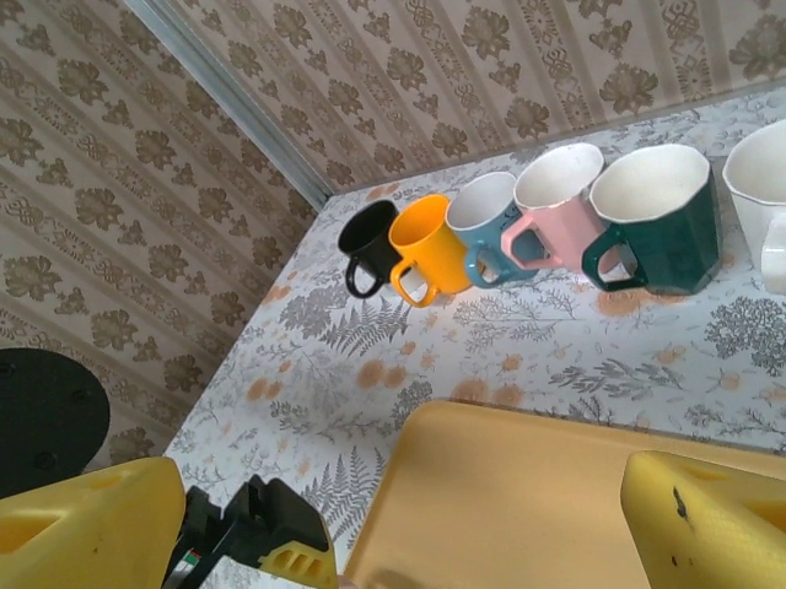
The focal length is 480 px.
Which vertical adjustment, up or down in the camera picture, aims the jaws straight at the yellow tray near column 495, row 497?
down
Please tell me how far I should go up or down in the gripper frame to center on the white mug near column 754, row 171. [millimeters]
up by 9 mm
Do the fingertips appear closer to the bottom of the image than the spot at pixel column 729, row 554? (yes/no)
no
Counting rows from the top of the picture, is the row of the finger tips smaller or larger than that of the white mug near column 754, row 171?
larger
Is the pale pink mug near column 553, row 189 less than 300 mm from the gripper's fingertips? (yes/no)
no
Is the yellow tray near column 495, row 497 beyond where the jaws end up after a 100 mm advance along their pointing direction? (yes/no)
yes
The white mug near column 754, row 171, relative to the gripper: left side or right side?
right
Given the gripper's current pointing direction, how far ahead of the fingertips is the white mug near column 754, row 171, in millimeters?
270 mm
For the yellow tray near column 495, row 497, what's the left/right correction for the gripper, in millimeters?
right by 81 mm
